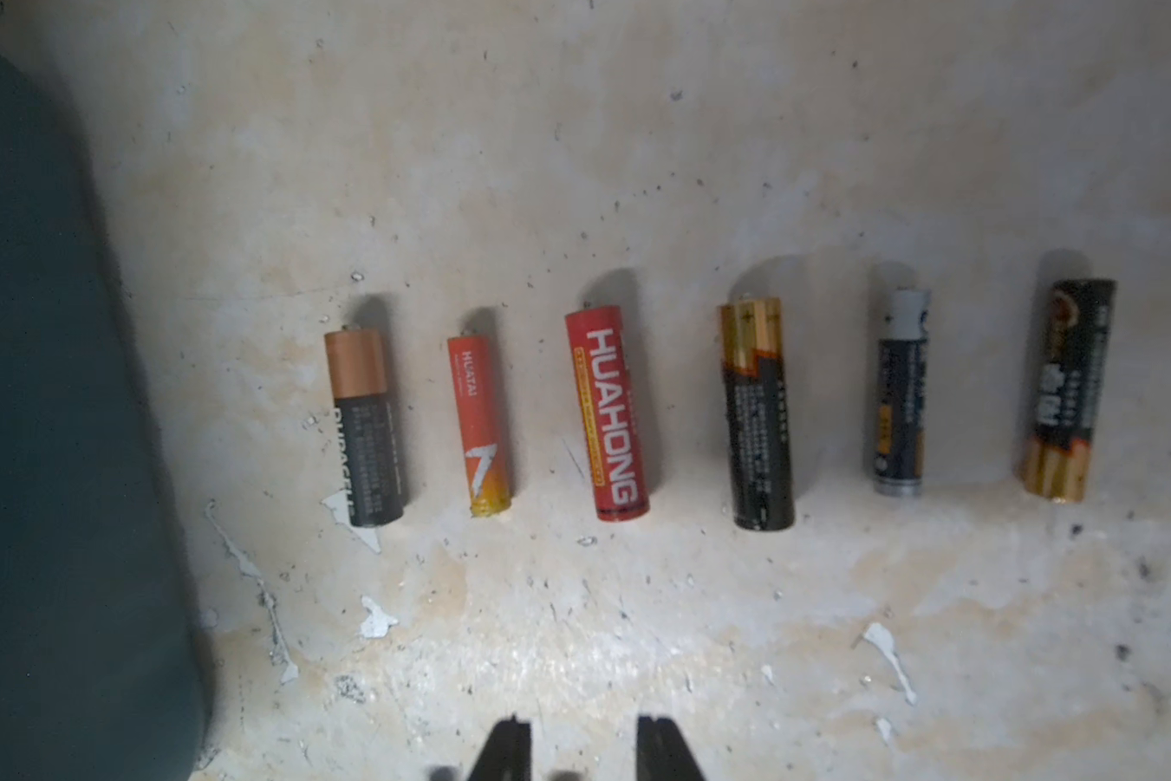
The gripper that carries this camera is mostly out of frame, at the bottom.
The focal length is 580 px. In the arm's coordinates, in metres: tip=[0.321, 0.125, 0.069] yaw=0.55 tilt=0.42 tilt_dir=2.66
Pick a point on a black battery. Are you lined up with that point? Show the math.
Black battery: pixel (901, 365)
Where the gripper would land: (626, 607)
Offset right in the image ≈ 0.059 m
Offset up in the image ≈ 0.060 m
Image right, in the arm's axes = (cos(yaw), sin(yaw)) = (cos(0.55), sin(0.55)) = (0.853, 0.523)
Image up, in the arm's axes = (-sin(yaw), cos(yaw)) = (-0.523, 0.853)
Move = offset right · image right + offset up · image up = 0.059 · (0.853, 0.523) + 0.060 · (-0.523, 0.853) = (0.019, 0.082) m
Target = tip + move = (0.321, 0.125) + (0.019, 0.082) = (0.340, 0.207) m
Distance to move = √(0.019² + 0.082²) = 0.084 m
Lined up (within 0.02 m)? 0.084 ≥ 0.02, so no
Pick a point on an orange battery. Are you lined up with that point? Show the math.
Orange battery: pixel (467, 351)
Where the gripper would land: (626, 607)
Offset right in the image ≈ -0.038 m
Offset up in the image ≈ 0.062 m
Image right, in the arm's axes = (cos(yaw), sin(yaw)) = (cos(0.55), sin(0.55)) = (0.853, 0.523)
Image up, in the arm's axes = (-sin(yaw), cos(yaw)) = (-0.523, 0.853)
Move = offset right · image right + offset up · image up = -0.038 · (0.853, 0.523) + 0.062 · (-0.523, 0.853) = (-0.065, 0.033) m
Target = tip + move = (0.321, 0.125) + (-0.065, 0.033) = (0.256, 0.158) m
Distance to move = √((-0.065)² + 0.033²) = 0.073 m
Lined up (within 0.02 m)? 0.073 ≥ 0.02, so no
